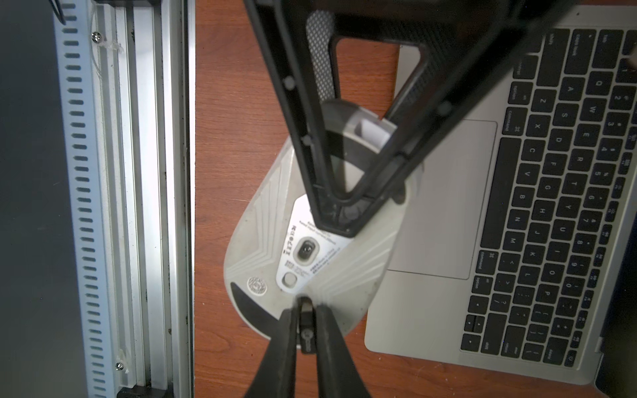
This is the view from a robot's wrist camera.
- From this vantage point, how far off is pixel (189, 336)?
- The camera is 0.277 m from pixel (189, 336).
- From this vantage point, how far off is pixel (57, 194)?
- The camera is 0.258 m from pixel (57, 194).
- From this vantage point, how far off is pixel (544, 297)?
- The camera is 0.210 m from pixel (544, 297).
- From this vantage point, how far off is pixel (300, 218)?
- The camera is 0.084 m from pixel (300, 218).
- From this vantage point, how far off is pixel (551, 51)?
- The camera is 0.178 m from pixel (551, 51).
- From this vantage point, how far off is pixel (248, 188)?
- The camera is 0.232 m from pixel (248, 188).
